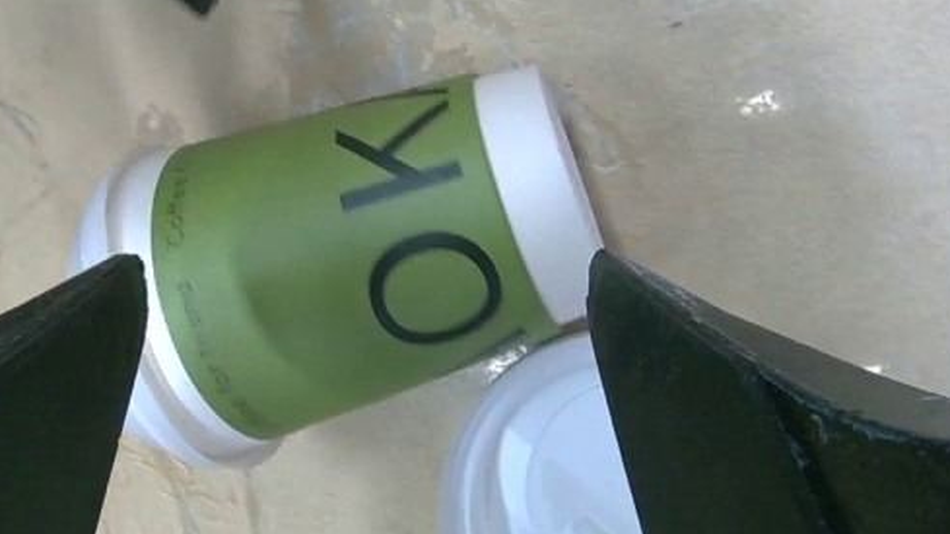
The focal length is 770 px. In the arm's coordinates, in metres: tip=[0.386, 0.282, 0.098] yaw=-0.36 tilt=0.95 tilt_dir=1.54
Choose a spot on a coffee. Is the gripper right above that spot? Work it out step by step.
Coffee: at (335, 255)
Where the gripper would land: (393, 263)
Offset right in the image ≈ -0.012 m
Offset up in the image ≈ 0.002 m
Image right, in the arm's axes = (cos(yaw), sin(yaw)) = (cos(-0.36), sin(-0.36)) = (0.936, -0.352)
Image up, in the arm's axes = (-sin(yaw), cos(yaw)) = (0.352, 0.936)
Move = offset right × image right + offset up × image up = -0.012 × (0.936, -0.352) + 0.002 × (0.352, 0.936) = (-0.011, 0.006) m
Target = tip + move = (0.386, 0.282) + (-0.011, 0.006) = (0.375, 0.288) m
Length of the move = √((-0.011)² + 0.006²) = 0.013 m
Lined up (within 0.02 m)? 0.013 < 0.02, so yes
